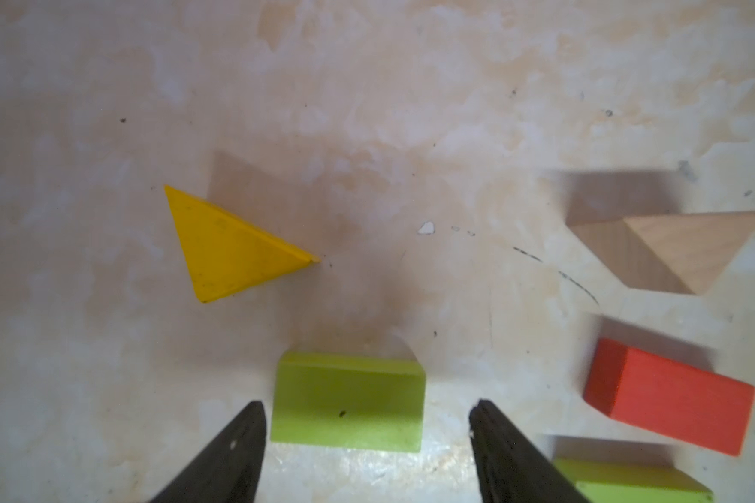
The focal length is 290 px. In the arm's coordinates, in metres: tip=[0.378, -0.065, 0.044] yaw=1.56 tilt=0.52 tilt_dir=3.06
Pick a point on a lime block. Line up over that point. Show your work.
Lime block: pixel (348, 401)
Where the gripper would land: (366, 398)
Error right in the image ≈ -0.006 m
Error up in the image ≈ -0.001 m
Image right, in the arm's axes = (cos(yaw), sin(yaw)) = (cos(1.56), sin(1.56)) = (0.011, 1.000)
Image up, in the arm's axes = (-sin(yaw), cos(yaw)) = (-1.000, 0.011)
Move = error right · image right + error up · image up = -0.006 · (0.011, 1.000) + (-0.001) · (-1.000, 0.011) = (0.001, -0.006) m
New position = tip + move = (0.378, -0.065) + (0.001, -0.006) = (0.379, -0.071) m
Length of the move = √(0.001² + (-0.006)²) = 0.006 m
Lined up to begin with (within 0.02 m)? 0.006 < 0.02, so yes
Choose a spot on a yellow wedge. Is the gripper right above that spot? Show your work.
Yellow wedge: pixel (227, 249)
Where the gripper would land: (366, 398)
Error right in the image ≈ -0.048 m
Error up in the image ≈ 0.052 m
Image right, in the arm's axes = (cos(yaw), sin(yaw)) = (cos(1.56), sin(1.56)) = (0.011, 1.000)
Image up, in the arm's axes = (-sin(yaw), cos(yaw)) = (-1.000, 0.011)
Move = error right · image right + error up · image up = -0.048 · (0.011, 1.000) + 0.052 · (-1.000, 0.011) = (-0.053, -0.047) m
New position = tip + move = (0.378, -0.065) + (-0.053, -0.047) = (0.325, -0.112) m
Length of the move = √((-0.053)² + (-0.047)²) = 0.071 m
Lined up (within 0.02 m)? 0.071 ≥ 0.02, so no
